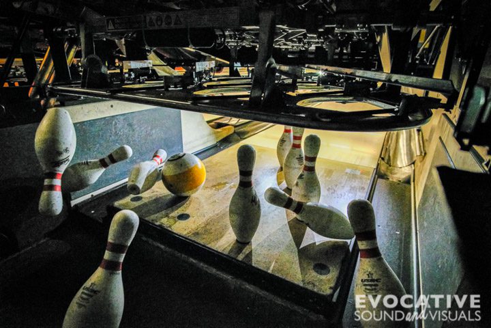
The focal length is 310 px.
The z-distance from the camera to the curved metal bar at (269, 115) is 2.7 feet.
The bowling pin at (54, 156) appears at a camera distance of 4.0 feet.
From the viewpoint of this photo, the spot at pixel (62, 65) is 5.3 feet away.
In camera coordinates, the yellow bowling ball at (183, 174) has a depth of 4.8 feet.
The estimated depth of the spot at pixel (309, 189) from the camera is 4.5 feet.
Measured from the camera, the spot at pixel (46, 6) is 4.0 feet away.
